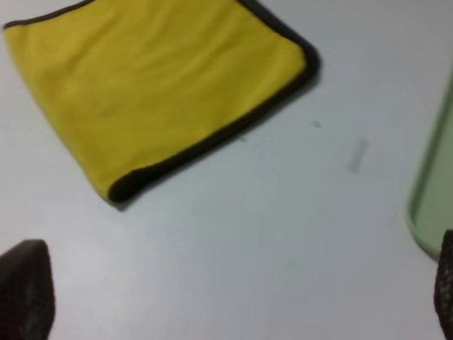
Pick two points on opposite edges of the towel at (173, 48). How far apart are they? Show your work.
Real size ≈ 25.5 cm
Edge pixels: (49, 122), (255, 0)
Apparent size = √((255 - 49)² + (122 - 0)²) = 239 px
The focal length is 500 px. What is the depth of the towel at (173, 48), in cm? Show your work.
Depth = focal length · real size / apparent size = 500 · 25.5 / 239 = 53.3 cm
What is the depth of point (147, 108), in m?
0.488
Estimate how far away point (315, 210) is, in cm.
41.5
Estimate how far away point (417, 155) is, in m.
0.435
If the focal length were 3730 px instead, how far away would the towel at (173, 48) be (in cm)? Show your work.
Depth = focal length · real size / apparent size = 3730 · 25.5 / 239 = 398.0 cm
